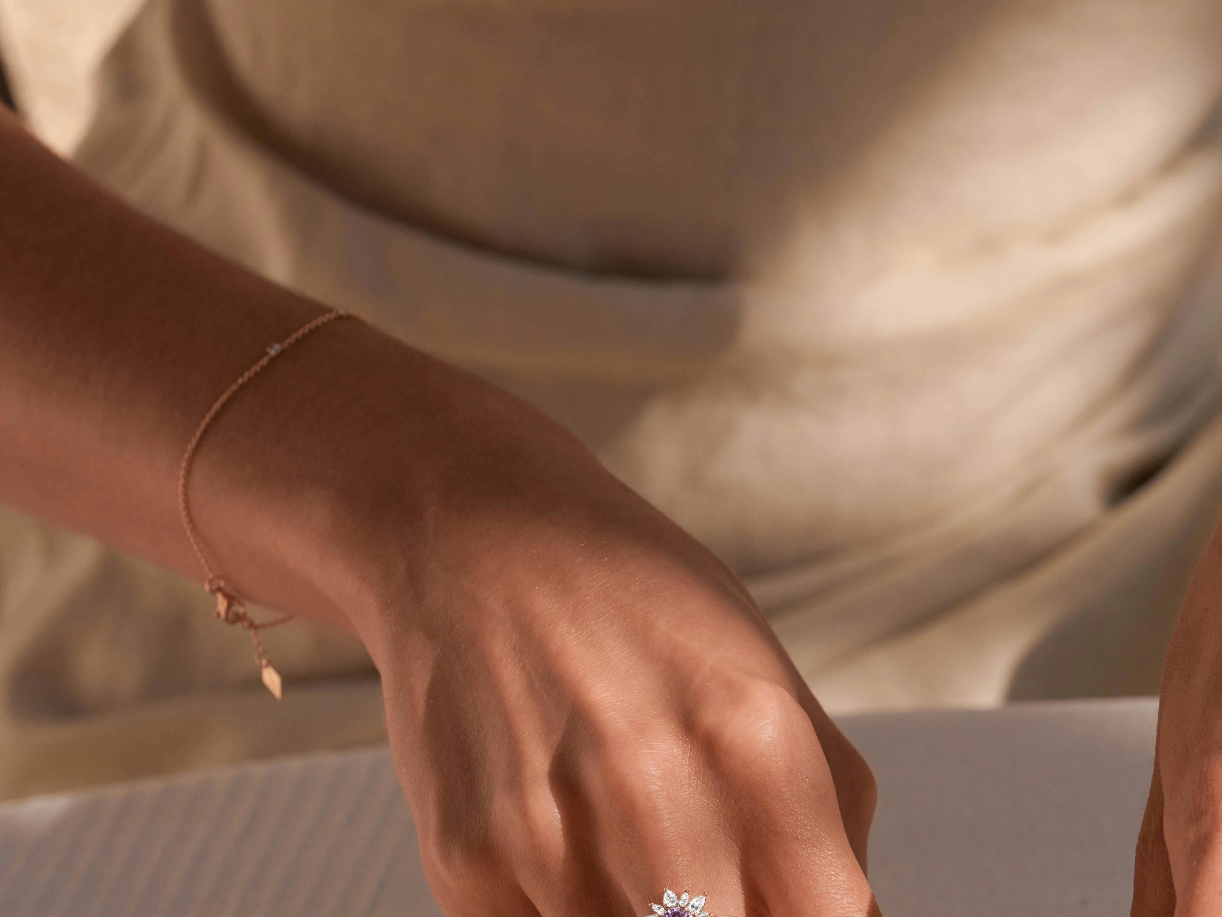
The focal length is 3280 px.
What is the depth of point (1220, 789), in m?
0.56
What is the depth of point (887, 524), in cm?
90.5
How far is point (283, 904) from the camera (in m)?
0.74
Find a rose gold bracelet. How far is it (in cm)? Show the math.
Pixel: (208, 574)
Opposite edges: (271, 346), (271, 694)
Apparent span = 694 - 346 = 348 px
True span ~ 7.5 cm
Distance = focal length * true span / apparent span = 3280 * 7.5 / 348 = 70.7 cm
